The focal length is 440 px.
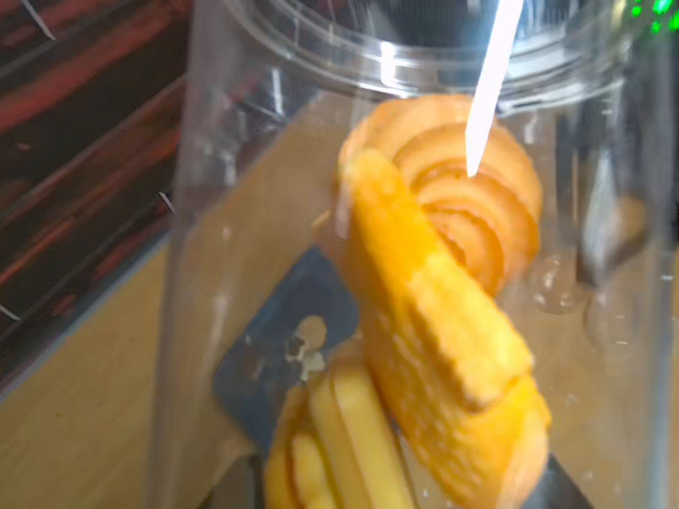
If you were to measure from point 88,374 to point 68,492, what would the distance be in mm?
122

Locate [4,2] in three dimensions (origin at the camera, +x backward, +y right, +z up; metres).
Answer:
(-0.463, -0.329, 0.235)

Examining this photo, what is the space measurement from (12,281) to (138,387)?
189 millimetres

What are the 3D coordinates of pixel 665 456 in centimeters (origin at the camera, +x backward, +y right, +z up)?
(-34.3, 26.8, -15.5)

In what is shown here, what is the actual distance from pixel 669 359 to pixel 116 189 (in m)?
0.66

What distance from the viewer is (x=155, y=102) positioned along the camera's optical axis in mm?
622

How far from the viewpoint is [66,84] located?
53.0cm

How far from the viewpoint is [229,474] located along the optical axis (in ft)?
0.29

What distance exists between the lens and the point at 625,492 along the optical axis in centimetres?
32.7

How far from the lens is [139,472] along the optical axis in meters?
0.47

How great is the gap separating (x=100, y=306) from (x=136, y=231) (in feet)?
0.35

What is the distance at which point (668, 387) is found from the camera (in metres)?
0.37

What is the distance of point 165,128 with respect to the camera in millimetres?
646

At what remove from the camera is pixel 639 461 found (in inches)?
13.26

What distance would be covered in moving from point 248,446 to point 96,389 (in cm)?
34.4

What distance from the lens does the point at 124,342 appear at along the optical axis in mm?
575

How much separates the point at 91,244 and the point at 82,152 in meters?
0.12

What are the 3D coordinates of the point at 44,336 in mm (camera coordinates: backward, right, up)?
(-606, -367, -94)
